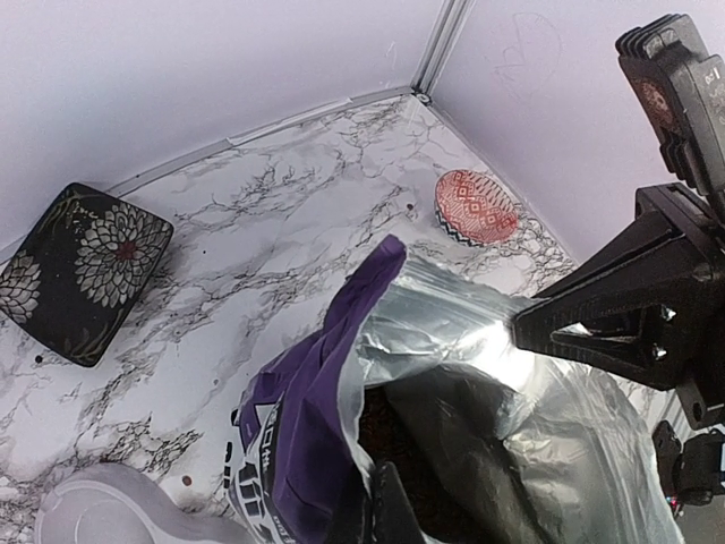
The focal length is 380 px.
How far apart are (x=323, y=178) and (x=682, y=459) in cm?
63.4

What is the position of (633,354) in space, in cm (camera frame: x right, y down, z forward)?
(11.4, 3.2, 13.6)

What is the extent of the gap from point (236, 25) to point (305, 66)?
5.61 inches

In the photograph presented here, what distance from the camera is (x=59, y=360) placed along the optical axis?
1.047 ft

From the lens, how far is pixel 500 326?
149 mm

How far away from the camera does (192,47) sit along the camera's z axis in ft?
1.20

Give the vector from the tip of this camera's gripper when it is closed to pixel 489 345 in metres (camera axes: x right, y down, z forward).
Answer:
(0.049, -0.026, 0.060)

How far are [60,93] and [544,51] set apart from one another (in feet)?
2.15

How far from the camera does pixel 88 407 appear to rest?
0.31 m

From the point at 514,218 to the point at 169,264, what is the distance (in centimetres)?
43.6

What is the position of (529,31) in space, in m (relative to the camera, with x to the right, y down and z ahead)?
(0.250, -0.388, 0.476)

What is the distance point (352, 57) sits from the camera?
0.54 metres

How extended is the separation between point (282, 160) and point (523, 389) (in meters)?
0.45

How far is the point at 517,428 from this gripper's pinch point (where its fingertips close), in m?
0.12

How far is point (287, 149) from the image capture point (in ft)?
1.71

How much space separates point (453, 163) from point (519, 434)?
1.595ft

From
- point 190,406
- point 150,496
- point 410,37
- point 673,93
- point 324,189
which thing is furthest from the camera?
point 410,37

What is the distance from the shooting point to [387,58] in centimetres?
58.8

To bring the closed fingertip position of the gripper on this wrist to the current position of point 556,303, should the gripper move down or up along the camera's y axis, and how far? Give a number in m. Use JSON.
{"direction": "up", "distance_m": 0.044}

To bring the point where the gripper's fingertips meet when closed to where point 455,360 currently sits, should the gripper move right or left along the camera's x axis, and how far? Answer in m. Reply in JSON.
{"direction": "right", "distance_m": 0.035}

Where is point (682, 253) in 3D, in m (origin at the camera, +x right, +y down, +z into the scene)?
(0.116, -0.010, 0.109)

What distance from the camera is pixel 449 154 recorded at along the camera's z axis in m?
0.59

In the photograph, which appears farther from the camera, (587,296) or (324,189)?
(324,189)

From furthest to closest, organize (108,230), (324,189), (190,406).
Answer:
1. (324,189)
2. (108,230)
3. (190,406)

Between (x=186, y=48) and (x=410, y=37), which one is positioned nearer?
(x=186, y=48)

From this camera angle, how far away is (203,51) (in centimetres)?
38.1

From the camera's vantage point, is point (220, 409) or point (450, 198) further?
point (450, 198)
